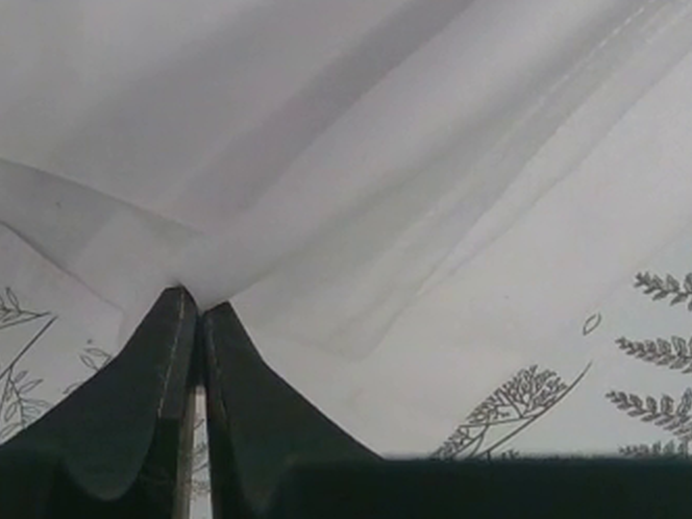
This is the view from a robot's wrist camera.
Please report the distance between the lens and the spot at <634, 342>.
around 0.238 meters
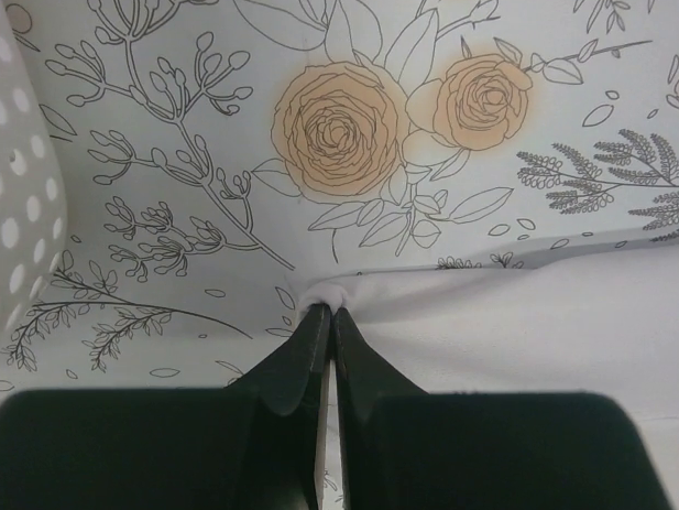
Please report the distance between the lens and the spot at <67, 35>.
around 0.114 meters
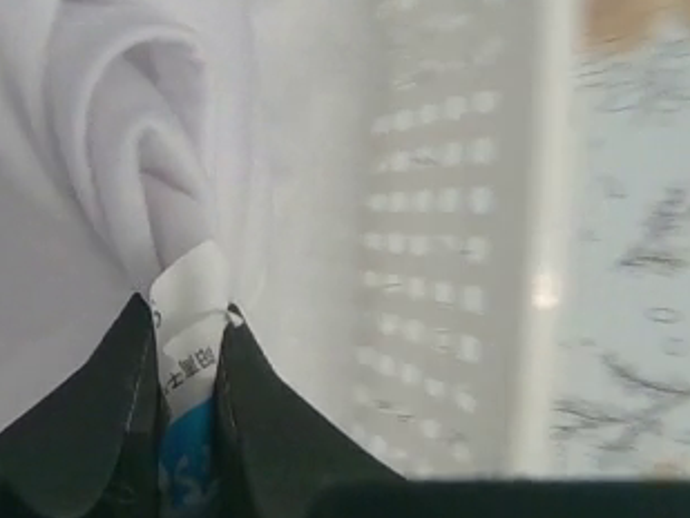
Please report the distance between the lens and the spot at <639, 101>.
around 0.319 meters
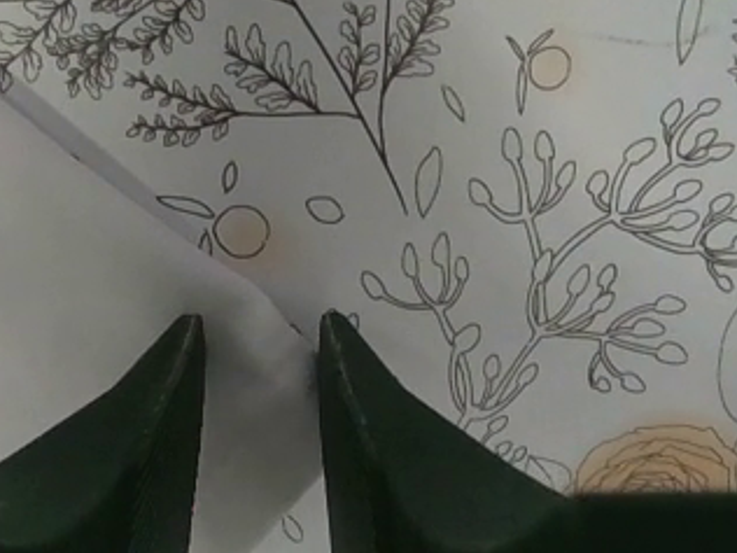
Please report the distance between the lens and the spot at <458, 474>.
around 0.085 meters
